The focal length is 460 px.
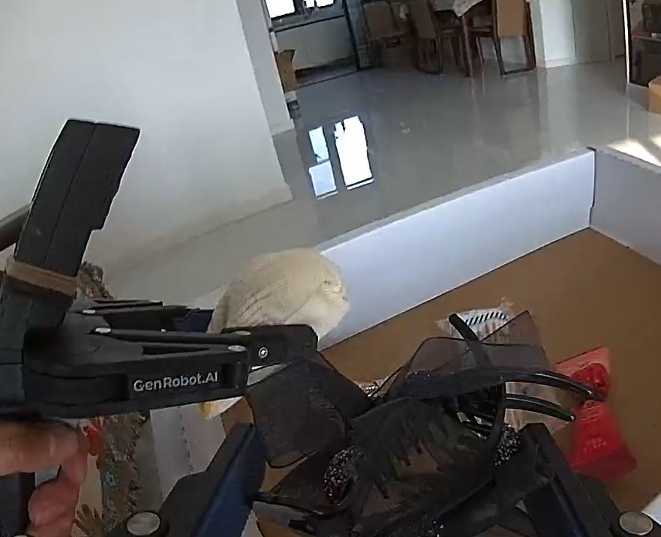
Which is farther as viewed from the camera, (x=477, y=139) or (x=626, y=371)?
(x=477, y=139)

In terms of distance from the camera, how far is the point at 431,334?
38.8 centimetres

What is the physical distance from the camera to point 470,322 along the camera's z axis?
35.5cm

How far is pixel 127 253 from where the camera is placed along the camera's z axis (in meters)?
1.935

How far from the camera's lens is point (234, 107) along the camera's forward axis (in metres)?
1.827

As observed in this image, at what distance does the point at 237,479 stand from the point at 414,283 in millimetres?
345

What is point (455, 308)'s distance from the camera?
0.410 meters

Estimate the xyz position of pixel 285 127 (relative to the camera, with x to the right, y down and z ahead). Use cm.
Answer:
(-34.7, -104.1, 330.7)

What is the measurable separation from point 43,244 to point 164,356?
59mm

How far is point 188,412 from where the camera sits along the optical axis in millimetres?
245

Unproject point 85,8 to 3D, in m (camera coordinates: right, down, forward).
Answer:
(-0.979, -1.026, 1.412)

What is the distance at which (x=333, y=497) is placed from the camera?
0.111m

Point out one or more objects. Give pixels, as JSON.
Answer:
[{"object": "black mesh hair clip", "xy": [414, 457]}]

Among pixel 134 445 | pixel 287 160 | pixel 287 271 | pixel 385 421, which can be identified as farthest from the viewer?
pixel 287 160

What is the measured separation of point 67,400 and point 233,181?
75.87 inches

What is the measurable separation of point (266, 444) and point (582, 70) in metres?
4.489

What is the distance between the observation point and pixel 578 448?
0.240 meters

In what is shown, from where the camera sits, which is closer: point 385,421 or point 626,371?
point 385,421
